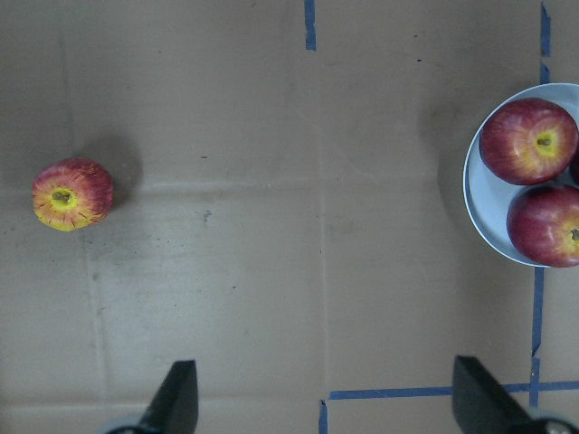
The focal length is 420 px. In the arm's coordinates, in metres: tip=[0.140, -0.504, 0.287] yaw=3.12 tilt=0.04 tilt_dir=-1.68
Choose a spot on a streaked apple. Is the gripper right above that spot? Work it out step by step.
Streaked apple: at (71, 189)
Where the gripper would land: (304, 256)
Error right in the picture ≈ -0.209 m
Error up in the picture ≈ 0.075 m
Picture right, in the arm's axes = (cos(yaw), sin(yaw)) = (cos(3.12), sin(3.12)) = (-1.000, 0.022)
Picture up, in the arm's axes = (-sin(yaw), cos(yaw)) = (-0.022, -1.000)
Move = error right · picture right + error up · picture up = -0.209 · (-1.000, 0.022) + 0.075 · (-0.022, -1.000) = (0.207, -0.080) m
Target = tip + move = (0.140, -0.504) + (0.207, -0.080) = (0.347, -0.584) m
Distance to move = √(0.207² + (-0.080)²) = 0.222 m
Lined up (within 0.02 m)? 0.222 ≥ 0.02, so no
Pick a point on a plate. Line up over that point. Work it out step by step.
Plate: at (489, 194)
Where the gripper would land: (304, 256)
Error right in the picture ≈ 0.187 m
Error up in the picture ≈ 0.061 m
Picture right, in the arm's axes = (cos(yaw), sin(yaw)) = (cos(3.12), sin(3.12)) = (-1.000, 0.022)
Picture up, in the arm's axes = (-sin(yaw), cos(yaw)) = (-0.022, -1.000)
Move = error right · picture right + error up · picture up = 0.187 · (-1.000, 0.022) + 0.061 · (-0.022, -1.000) = (-0.188, -0.057) m
Target = tip + move = (0.140, -0.504) + (-0.188, -0.057) = (-0.048, -0.561) m
Distance to move = √((-0.188)² + (-0.057)²) = 0.196 m
Already lined up (within 0.02 m)? 0.196 ≥ 0.02, so no
